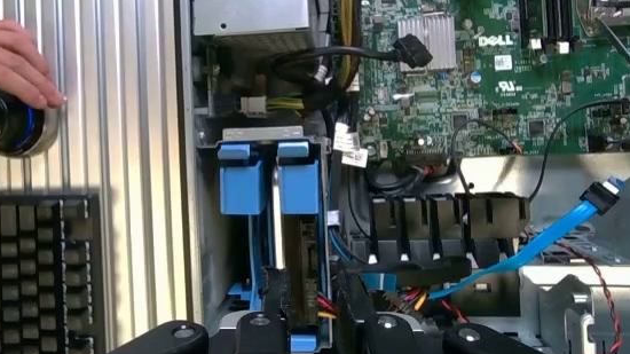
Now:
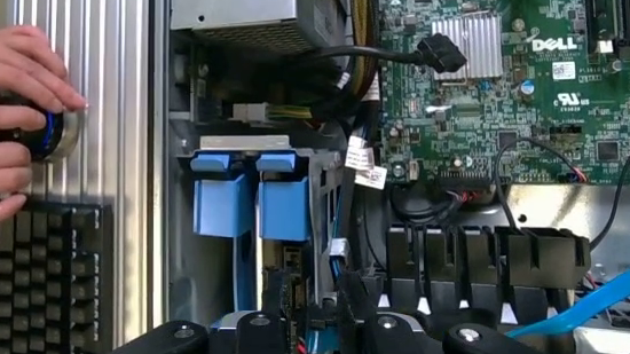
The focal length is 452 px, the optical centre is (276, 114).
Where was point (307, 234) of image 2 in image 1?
[319, 208]
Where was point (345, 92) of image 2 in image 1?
[333, 85]
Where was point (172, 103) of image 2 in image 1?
[194, 100]
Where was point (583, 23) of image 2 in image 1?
[517, 23]
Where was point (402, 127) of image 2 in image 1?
[374, 113]
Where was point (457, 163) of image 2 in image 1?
[420, 142]
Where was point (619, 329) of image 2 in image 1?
[549, 265]
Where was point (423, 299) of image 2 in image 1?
[404, 255]
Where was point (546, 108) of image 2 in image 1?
[490, 94]
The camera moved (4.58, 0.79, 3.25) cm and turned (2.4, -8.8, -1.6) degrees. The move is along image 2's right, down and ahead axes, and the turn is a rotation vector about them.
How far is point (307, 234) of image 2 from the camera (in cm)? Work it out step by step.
In image 1: (319, 208)
Lens distortion: small
Without the rotation = (319, 208) rotated by (-2.4, 8.8, 1.6) degrees = (388, 233)
Parallax in x = 388 - 307 = 81 px
Pixels from centre = 388 - 276 = 112 px
Depth = (focal length * move right - pixels from centre * move ahead) / parallax = (452 * 4.58 - 112 * 3.25) / 81 = (2070.16 - 364) / 81 = 1706.16 / 81 = 21.1 cm
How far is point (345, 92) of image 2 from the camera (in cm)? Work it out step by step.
In image 1: (333, 85)
Lens distortion: small
Without the rotation = (333, 85) rotated by (-2.4, 8.8, 1.6) degrees = (406, 106)
Parallax in x = 406 - 345 = 61 px
Pixels from centre = 406 - 276 = 130 px
Depth = (focal length * move right - pixels from centre * move ahead) / parallax = (452 * 4.58 - 130 * 3.25) / 61 = (2070.16 - 422.5) / 61 = 1647.66 / 61 = 27.0 cm
